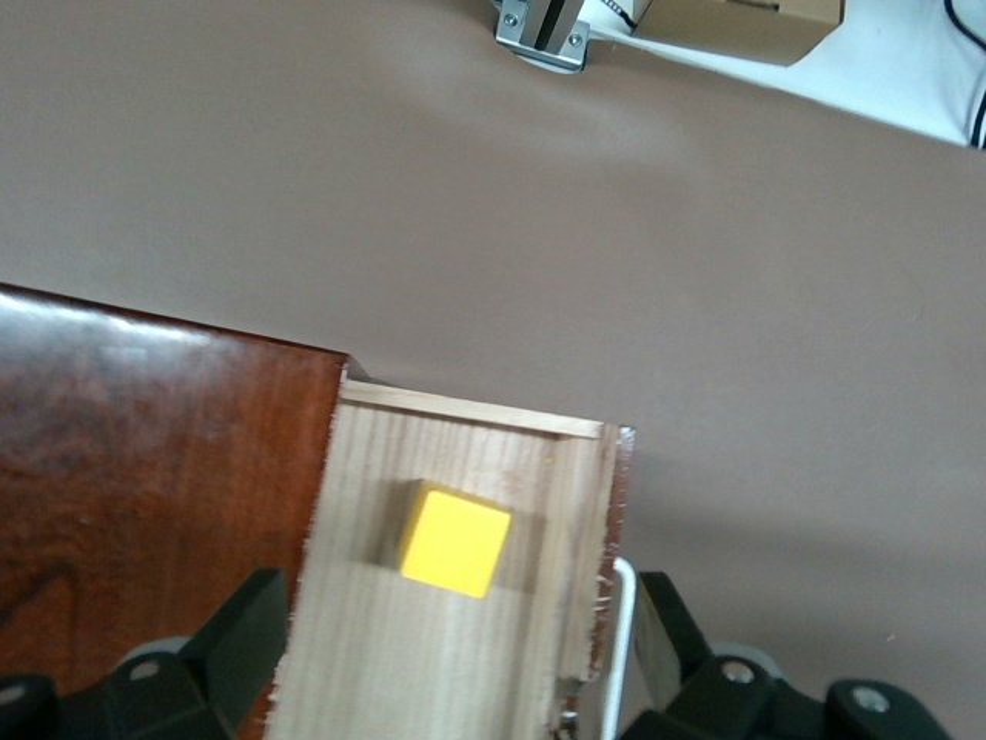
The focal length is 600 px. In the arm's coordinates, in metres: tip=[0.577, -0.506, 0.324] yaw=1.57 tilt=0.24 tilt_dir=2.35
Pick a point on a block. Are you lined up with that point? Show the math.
Block: pixel (455, 540)
Where the gripper would land: (429, 515)
Error right in the image ≈ 0.014 m
Error up in the image ≈ -0.015 m
Image right, in the arm's axes = (cos(yaw), sin(yaw)) = (cos(1.57), sin(1.57)) = (0.001, 1.000)
Image up, in the arm's axes = (-sin(yaw), cos(yaw)) = (-1.000, 0.001)
Move = error right * image right + error up * image up = 0.014 * (0.001, 1.000) + (-0.015) * (-1.000, 0.001) = (0.015, 0.014) m
Target = tip + move = (0.577, -0.506) + (0.015, 0.014) = (0.592, -0.492) m
Distance to move = sqrt(0.015^2 + 0.014^2) = 0.021 m
Lined up (within 0.02 m)? 0.021 >= 0.02, so no
